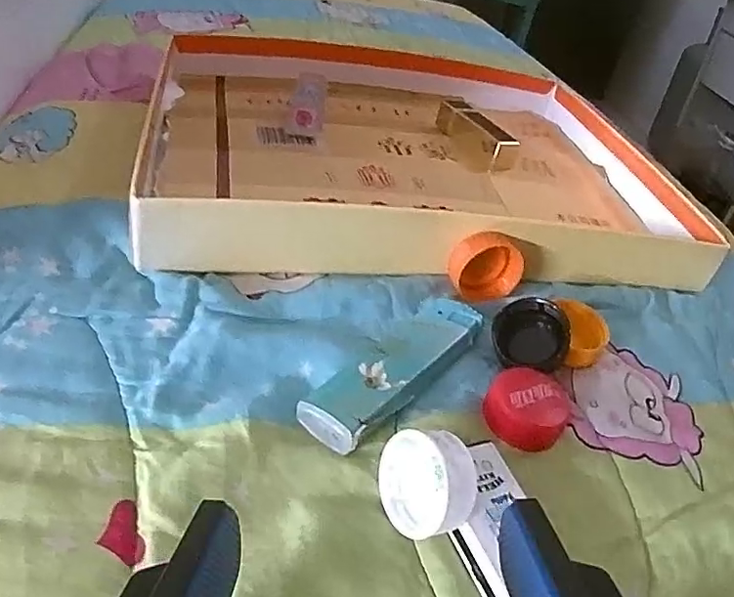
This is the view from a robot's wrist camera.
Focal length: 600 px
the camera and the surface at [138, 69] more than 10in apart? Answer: yes
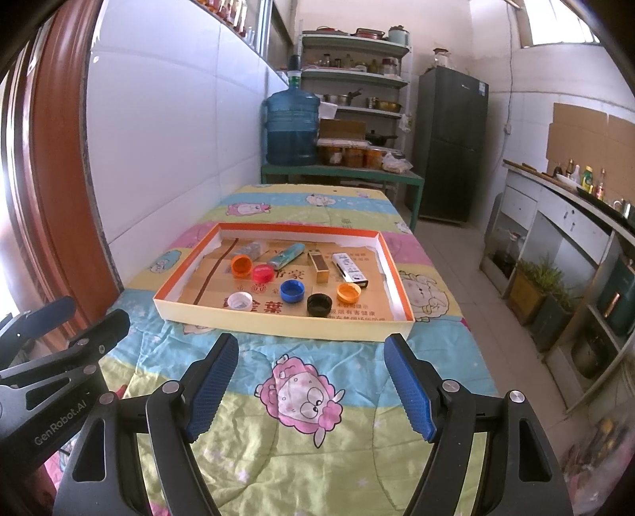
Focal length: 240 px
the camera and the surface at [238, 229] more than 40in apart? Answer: no
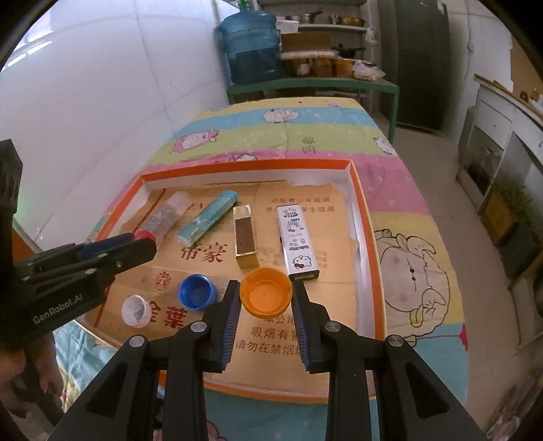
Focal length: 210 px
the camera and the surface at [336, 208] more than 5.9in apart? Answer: yes
